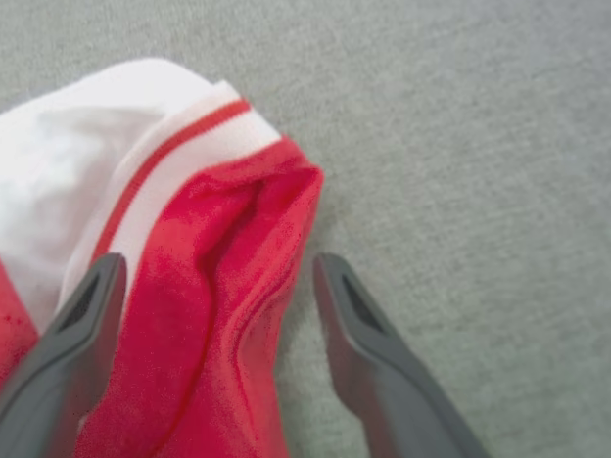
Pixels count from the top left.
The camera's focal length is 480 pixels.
Tell me the distance from the viewpoint to the spot at pixel (268, 39). Measure in inches.
~7.1 in
how far the spot at pixel (268, 39) from the spot at pixel (395, 235)
Measure in inches.
~3.7 in
Camera distance of the spot at pixel (303, 406), in inches?
~4.5 in
How far apart are the spot at pixel (340, 232) and the spot at pixel (303, 406) in real space, point to point, in inches?
~1.9 in
